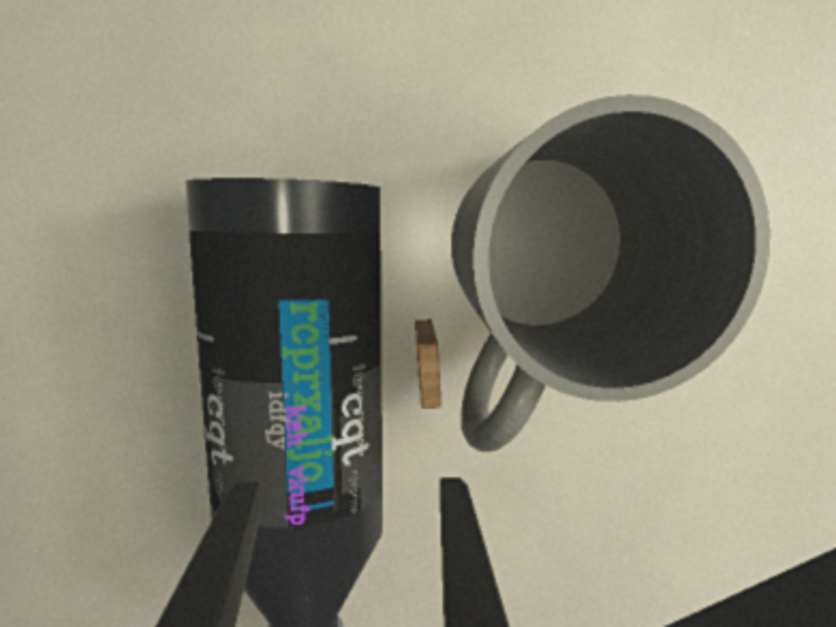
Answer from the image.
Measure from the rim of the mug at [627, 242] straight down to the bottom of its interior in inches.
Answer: Roughly 4 inches
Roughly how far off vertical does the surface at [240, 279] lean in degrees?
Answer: Roughly 73°
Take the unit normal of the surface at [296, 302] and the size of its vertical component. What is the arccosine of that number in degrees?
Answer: Roughly 13°
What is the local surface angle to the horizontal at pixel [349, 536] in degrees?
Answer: Roughly 43°
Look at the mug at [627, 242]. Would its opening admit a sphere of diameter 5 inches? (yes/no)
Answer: No
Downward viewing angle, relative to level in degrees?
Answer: Roughly 82°
